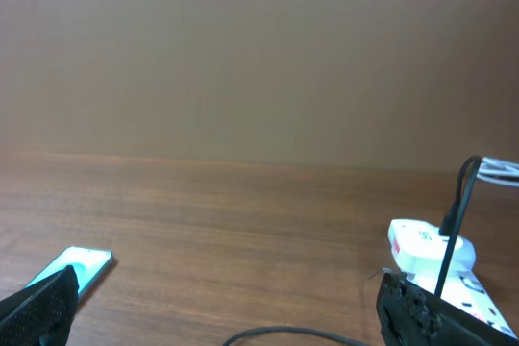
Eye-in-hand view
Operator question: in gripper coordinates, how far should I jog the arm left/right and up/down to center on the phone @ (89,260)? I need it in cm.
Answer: 16.8 centimetres to the left and 18.1 centimetres down
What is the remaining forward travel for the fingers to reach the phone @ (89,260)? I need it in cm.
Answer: 22.2 centimetres
